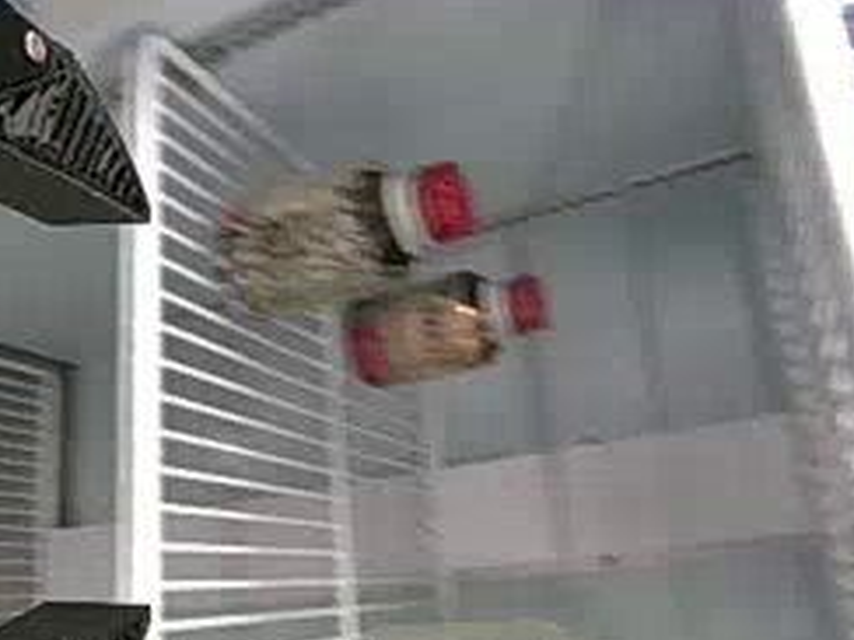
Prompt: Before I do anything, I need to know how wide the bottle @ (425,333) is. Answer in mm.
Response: 58 millimetres

